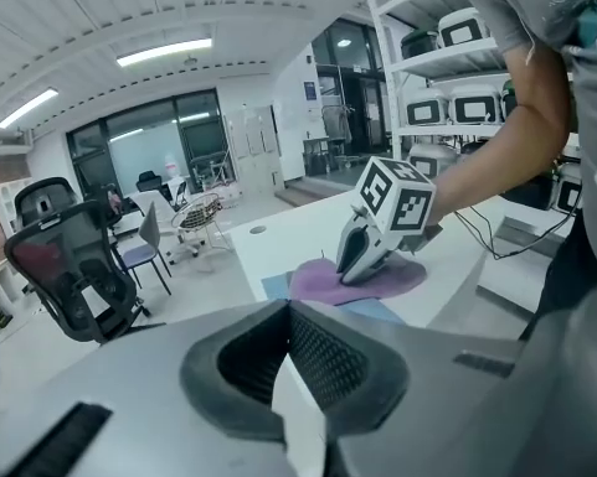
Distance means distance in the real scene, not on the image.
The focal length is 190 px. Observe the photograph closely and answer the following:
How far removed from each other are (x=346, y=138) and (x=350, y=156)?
2.681 ft

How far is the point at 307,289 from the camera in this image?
0.32 m

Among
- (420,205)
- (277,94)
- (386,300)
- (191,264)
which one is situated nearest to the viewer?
(420,205)

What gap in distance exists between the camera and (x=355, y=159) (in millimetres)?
4222

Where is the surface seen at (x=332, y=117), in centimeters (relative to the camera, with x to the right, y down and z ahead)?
(93.3, -319.0, 430.6)

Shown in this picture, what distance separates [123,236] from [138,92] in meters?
2.98

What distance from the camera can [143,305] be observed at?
136.6cm

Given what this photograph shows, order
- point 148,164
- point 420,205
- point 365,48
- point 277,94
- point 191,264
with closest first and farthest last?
point 420,205 → point 191,264 → point 148,164 → point 277,94 → point 365,48

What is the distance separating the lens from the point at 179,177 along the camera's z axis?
301.6 cm

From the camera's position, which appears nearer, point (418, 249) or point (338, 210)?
point (418, 249)

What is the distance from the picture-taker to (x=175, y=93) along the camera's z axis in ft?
8.66

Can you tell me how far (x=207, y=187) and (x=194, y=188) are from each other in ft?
1.10

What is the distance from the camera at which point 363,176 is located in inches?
9.65

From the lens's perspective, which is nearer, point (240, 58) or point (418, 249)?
point (418, 249)

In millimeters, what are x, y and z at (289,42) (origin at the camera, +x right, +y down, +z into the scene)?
(-96, -3359, 2205)

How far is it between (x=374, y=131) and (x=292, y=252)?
6.18m

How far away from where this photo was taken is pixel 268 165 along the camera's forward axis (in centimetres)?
360.2

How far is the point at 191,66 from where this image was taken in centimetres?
232.3

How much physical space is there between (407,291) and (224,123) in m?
4.14

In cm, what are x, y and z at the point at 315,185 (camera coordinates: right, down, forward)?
(33.1, -99.1, 338.8)

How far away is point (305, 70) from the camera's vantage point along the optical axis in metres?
3.42

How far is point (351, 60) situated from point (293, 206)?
5.14 metres

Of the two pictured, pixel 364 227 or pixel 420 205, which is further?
pixel 364 227
